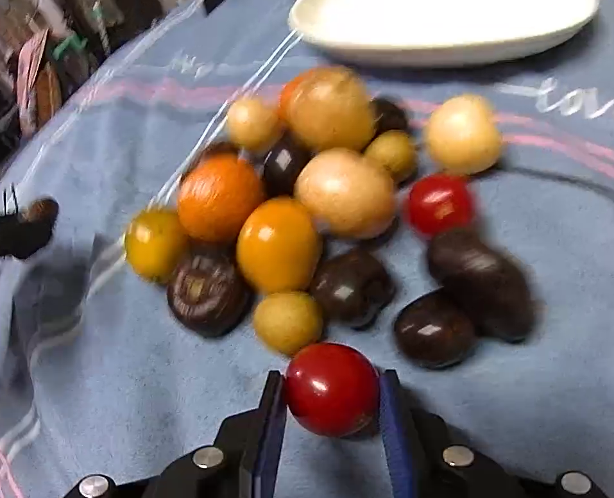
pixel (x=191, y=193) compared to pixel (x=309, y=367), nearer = pixel (x=309, y=367)
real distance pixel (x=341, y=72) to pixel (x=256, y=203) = 7.7 centimeters
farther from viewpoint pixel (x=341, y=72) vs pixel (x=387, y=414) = pixel (x=341, y=72)
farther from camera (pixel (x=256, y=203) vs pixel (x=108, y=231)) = pixel (x=108, y=231)
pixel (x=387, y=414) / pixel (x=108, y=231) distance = 23.9 centimeters
